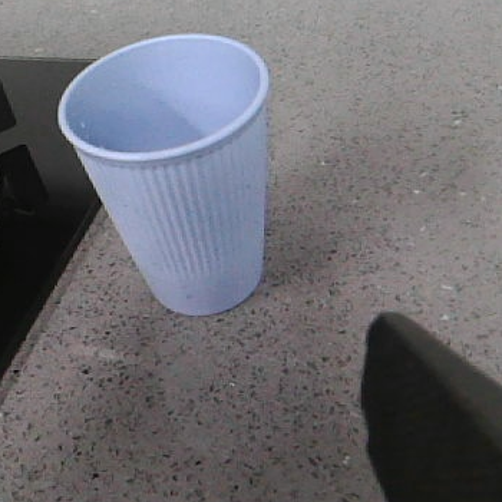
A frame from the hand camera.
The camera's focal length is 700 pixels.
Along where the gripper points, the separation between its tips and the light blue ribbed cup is 13.2cm.
